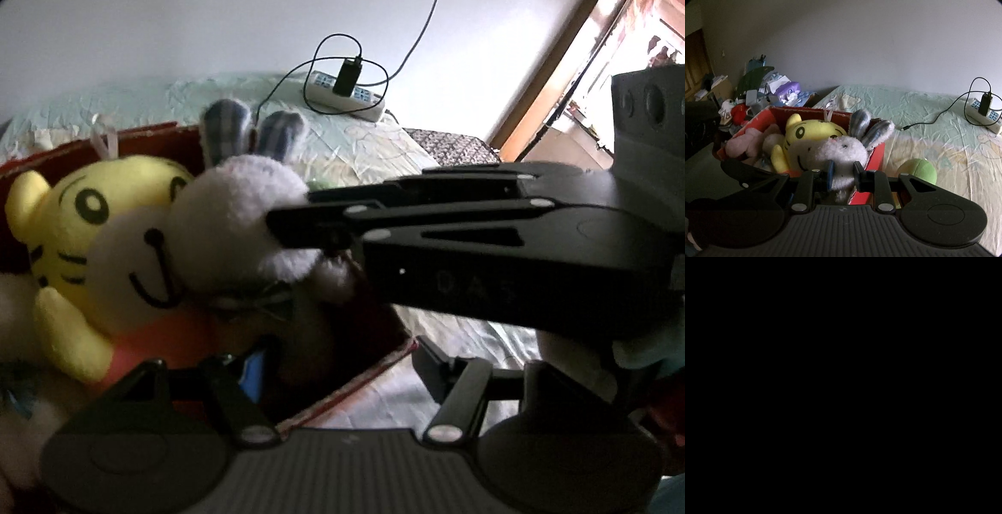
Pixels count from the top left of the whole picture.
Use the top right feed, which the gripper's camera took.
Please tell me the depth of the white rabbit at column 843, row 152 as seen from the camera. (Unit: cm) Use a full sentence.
The z-distance from the camera to the white rabbit at column 843, row 152 is 14.7 centimetres.
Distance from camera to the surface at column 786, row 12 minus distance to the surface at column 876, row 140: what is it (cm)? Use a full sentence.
Subtracting the depth of the surface at column 876, row 140 from that of the surface at column 786, row 12 gives 38.6 centimetres.
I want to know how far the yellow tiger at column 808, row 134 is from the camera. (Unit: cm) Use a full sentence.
From where the picture was taken, the yellow tiger at column 808, row 134 is about 22.3 centimetres away.
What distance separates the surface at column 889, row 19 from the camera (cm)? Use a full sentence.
Judging by eye, the surface at column 889, row 19 is 42.3 centimetres from the camera.
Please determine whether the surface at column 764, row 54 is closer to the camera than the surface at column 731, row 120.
no
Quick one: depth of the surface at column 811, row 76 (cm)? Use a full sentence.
The surface at column 811, row 76 has a depth from the camera of 77.4 centimetres.
